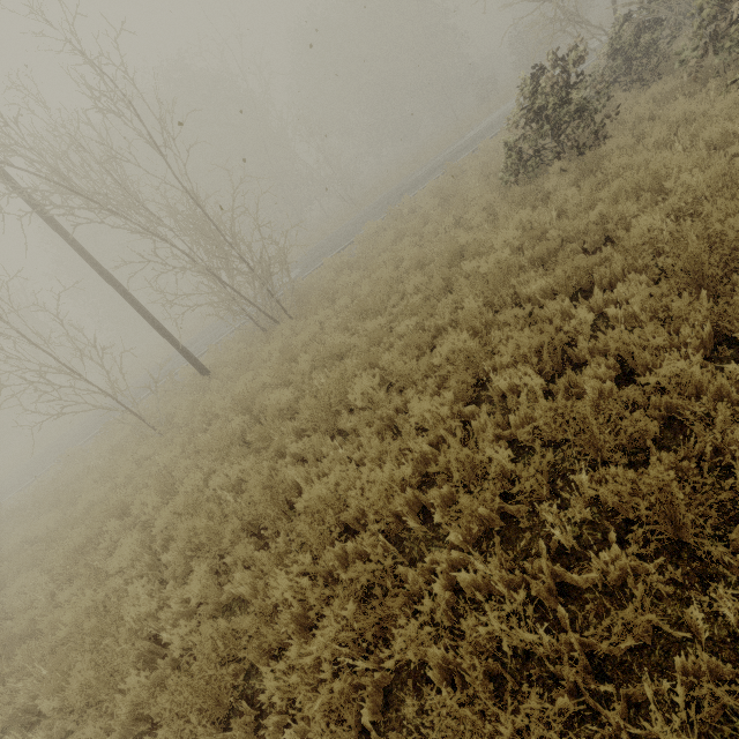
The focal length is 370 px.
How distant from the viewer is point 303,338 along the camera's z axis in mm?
9930

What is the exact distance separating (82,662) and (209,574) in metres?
1.80

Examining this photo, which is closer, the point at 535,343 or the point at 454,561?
the point at 454,561

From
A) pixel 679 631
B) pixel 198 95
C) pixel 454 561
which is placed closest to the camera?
pixel 679 631

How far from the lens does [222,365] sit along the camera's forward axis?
12.8 metres

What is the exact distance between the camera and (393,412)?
18.1 feet

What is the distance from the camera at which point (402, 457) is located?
4773mm

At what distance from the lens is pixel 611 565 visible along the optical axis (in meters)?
2.67

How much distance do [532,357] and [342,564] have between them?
3.29 m

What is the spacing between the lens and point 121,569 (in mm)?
6551

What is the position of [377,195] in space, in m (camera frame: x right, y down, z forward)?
(0.56, -12.98, 27.59)

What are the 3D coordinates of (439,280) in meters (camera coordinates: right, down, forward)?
(1.49, -1.91, 7.87)

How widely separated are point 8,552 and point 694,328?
15316mm

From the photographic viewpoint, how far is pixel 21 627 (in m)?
6.53

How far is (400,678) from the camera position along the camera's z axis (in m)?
3.08

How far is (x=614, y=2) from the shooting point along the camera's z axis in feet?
39.2

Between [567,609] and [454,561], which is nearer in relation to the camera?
[567,609]

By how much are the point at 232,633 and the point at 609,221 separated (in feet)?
26.7

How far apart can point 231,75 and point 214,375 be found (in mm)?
26433

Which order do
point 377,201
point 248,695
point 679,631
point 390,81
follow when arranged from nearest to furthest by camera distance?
point 679,631
point 248,695
point 377,201
point 390,81

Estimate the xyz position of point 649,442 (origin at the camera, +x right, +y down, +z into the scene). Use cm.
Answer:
(231, 61, 305)

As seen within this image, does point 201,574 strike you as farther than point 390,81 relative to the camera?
No

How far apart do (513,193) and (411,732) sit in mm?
10248
